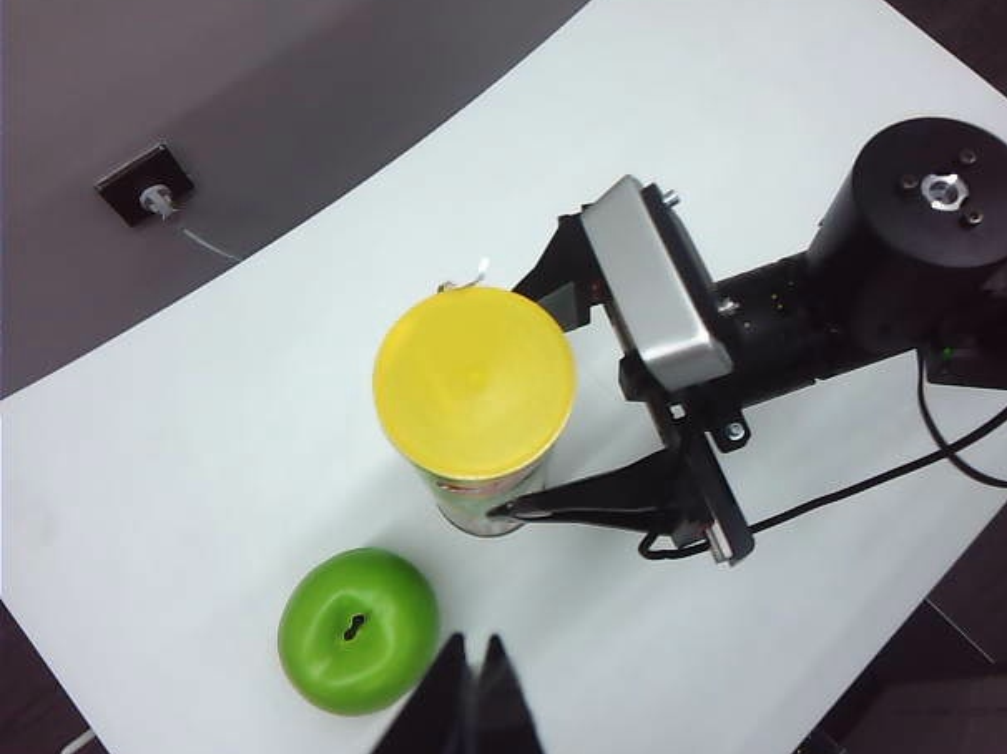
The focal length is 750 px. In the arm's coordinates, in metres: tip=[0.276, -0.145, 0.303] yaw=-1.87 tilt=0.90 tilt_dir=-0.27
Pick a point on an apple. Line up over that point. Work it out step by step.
Apple: pixel (358, 630)
Going straight down, the gripper lands at: (542, 676)
Error right in the picture ≈ -0.089 m
Error up in the picture ≈ 0.018 m
Picture right, in the arm's axes = (cos(yaw), sin(yaw)) = (cos(-1.87), sin(-1.87)) = (-0.295, -0.956)
Picture up, in the arm's axes = (-sin(yaw), cos(yaw)) = (0.956, -0.295)
Move = error right * picture right + error up * picture up = -0.089 * (-0.295, -0.956) + 0.018 * (0.956, -0.295) = (0.043, 0.080) m
New position = tip + move = (0.276, -0.145) + (0.043, 0.080) = (0.319, -0.065) m
Length of the move = sqrt(0.043^2 + 0.080^2) = 0.091 m
Lined up before moving (within 0.02 m)? 0.091 >= 0.02, so no
